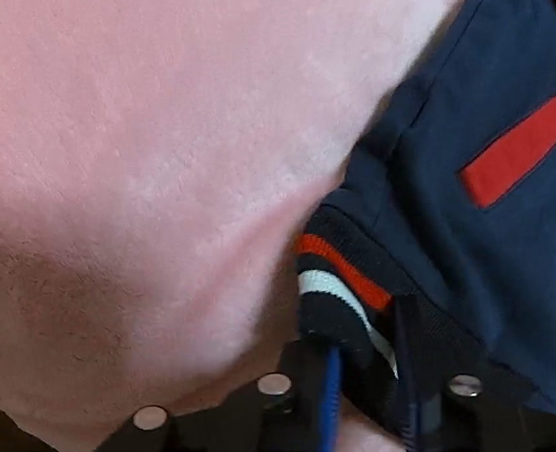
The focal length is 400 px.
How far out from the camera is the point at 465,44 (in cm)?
14.1

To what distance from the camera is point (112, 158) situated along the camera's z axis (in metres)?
0.115

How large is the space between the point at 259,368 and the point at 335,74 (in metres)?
0.102

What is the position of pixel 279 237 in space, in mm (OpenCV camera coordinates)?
(0, 4, 128)

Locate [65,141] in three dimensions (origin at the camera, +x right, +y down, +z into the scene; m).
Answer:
(-0.067, -0.024, 0.111)

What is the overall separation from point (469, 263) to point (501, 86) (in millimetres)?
77

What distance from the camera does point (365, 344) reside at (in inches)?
4.40

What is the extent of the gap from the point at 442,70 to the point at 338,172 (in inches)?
2.31

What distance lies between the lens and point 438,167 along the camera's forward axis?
0.432 ft

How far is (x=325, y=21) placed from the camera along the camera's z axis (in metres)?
0.132

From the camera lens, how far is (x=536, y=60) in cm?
15.0

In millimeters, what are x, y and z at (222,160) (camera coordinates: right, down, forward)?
(-18, -20, 124)

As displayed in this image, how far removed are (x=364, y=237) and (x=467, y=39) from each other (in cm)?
9.5

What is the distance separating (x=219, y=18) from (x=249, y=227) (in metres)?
0.070

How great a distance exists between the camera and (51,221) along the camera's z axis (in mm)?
110

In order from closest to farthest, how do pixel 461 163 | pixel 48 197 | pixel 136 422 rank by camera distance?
pixel 136 422
pixel 48 197
pixel 461 163

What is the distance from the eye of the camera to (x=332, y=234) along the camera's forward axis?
12.6cm

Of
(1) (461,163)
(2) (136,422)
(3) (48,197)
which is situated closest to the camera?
(2) (136,422)

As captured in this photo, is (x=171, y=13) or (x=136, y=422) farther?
(x=171, y=13)

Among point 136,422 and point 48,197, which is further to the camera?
point 48,197

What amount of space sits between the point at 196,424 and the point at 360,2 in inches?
5.76

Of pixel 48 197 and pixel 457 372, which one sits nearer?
pixel 457 372

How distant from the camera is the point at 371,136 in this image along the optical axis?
0.443ft
